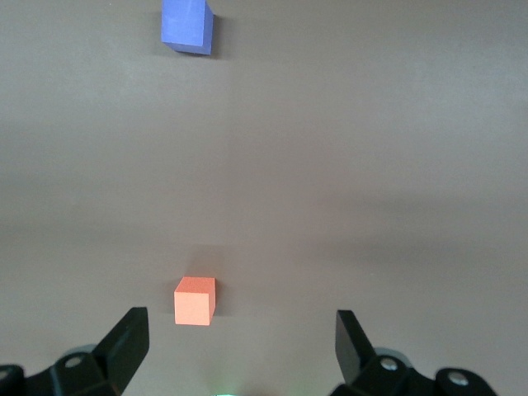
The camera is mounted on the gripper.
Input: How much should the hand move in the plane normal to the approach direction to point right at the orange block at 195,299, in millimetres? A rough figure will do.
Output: left: 109mm, down: 158mm
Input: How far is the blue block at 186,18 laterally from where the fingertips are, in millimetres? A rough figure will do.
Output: left: 98mm
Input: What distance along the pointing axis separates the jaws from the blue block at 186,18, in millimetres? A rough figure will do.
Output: 313mm
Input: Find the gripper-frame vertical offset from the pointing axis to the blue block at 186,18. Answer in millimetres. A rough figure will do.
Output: up: 278mm
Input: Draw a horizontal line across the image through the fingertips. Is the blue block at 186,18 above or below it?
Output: above
